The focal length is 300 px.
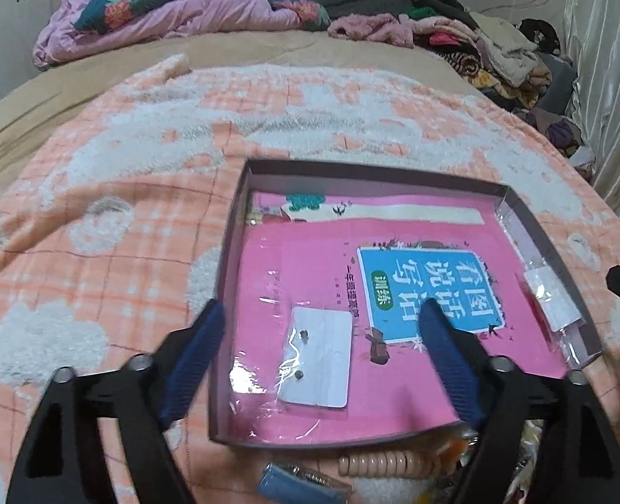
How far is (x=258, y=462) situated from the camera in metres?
0.137

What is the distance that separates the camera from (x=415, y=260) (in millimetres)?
239

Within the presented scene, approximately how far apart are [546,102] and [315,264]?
1.929m

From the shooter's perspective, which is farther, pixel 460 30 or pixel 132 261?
pixel 460 30

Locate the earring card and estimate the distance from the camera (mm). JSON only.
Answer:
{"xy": [321, 362], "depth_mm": 170}

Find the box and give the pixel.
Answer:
(244, 192)

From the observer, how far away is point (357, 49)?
89.6cm

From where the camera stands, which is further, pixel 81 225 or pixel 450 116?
pixel 450 116

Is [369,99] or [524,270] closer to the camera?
[524,270]

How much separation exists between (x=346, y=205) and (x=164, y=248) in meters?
0.171

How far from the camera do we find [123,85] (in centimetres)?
45.6

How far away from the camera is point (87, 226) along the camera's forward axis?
22.4 cm

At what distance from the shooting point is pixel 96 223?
8.98 inches

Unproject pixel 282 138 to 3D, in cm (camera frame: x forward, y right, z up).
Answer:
(35.7, -3.6, 14.4)

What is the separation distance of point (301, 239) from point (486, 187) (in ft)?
0.737

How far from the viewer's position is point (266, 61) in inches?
25.86

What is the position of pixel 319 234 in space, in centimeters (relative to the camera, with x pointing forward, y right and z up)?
(25.1, 0.8, 1.5)

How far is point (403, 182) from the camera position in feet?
0.934

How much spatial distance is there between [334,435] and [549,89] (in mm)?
2033
